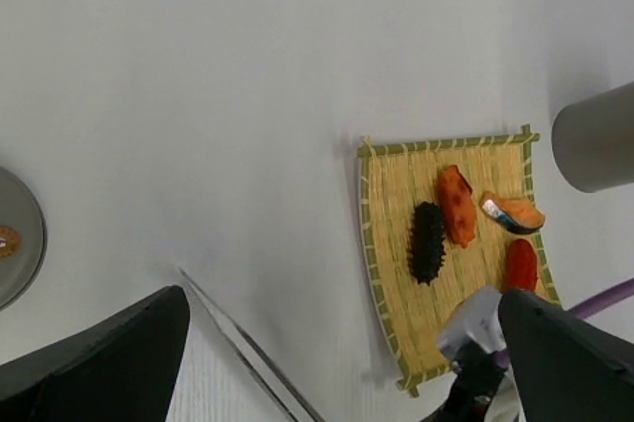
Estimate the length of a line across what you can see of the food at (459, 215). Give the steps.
Actual span ≈ 7.3 cm
Endpoints: (448, 167), (466, 244)
Span in the image = √((466 - 448)² + (244 - 167)²) = 79 px
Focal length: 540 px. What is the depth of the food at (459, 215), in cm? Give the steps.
Depth = focal length × actual span / span in the image = 540 × 7.3 / 79 = 49.9 cm
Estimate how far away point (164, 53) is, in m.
0.41
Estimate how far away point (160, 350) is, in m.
0.13
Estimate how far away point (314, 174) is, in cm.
45.6
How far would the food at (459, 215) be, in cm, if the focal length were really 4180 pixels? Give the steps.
Depth = focal length × actual span / span in the image = 4180 × 7.3 / 79 = 386.3 cm
